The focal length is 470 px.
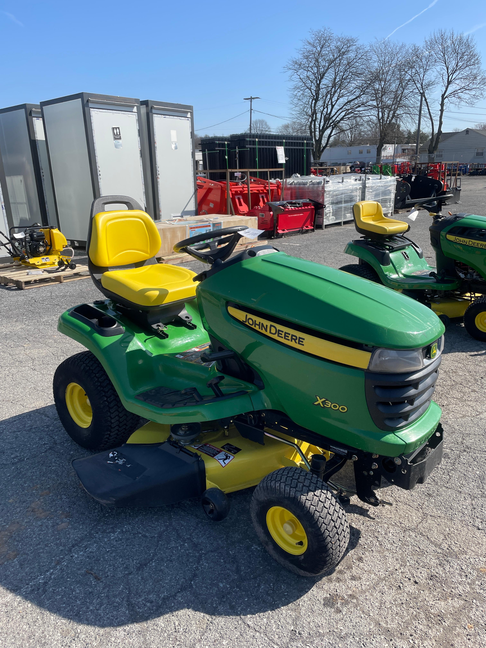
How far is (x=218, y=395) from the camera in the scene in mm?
2164

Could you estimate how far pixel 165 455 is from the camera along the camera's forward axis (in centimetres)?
228

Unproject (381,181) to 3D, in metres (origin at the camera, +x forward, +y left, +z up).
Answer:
(13.83, -4.11, 4.23)

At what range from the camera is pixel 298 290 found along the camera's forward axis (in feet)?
6.36

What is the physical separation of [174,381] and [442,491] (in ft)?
5.09

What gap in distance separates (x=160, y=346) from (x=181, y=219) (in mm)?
6712

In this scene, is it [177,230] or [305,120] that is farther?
[305,120]

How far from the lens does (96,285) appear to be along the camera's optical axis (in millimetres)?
3029

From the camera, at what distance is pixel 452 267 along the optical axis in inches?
191

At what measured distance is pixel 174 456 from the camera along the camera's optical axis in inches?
88.5

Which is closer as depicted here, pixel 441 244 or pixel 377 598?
pixel 377 598

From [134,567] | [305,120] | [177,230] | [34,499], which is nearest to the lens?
[134,567]

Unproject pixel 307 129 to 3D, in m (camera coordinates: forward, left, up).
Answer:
(34.66, -4.79, 14.47)

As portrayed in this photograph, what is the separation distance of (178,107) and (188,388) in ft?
27.6

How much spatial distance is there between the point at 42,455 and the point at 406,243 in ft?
14.7

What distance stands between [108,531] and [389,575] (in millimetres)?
1269

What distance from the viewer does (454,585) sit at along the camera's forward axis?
1887mm

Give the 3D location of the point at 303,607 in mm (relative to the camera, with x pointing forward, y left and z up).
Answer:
(1798, -235, -1094)

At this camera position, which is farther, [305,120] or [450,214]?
[305,120]

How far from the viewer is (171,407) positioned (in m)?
2.21

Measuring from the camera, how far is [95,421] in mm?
2660

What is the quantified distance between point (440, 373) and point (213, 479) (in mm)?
2530

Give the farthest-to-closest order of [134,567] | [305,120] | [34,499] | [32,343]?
[305,120] → [32,343] → [34,499] → [134,567]
